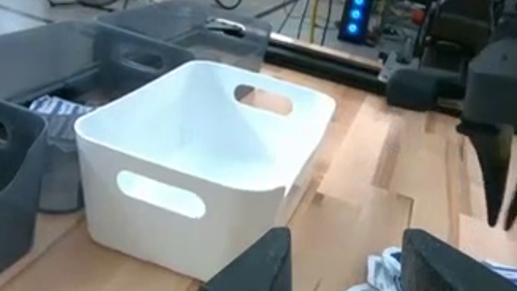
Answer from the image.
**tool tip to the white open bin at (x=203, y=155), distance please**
The gap between the jaw tips and the white open bin at (x=203, y=155) is about 0.365 m.

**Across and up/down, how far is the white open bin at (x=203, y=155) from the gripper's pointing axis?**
In gripper coordinates, pointing the fingers straight at the white open bin at (x=203, y=155) calls for a shift of 0.101 m left and 0.098 m down.

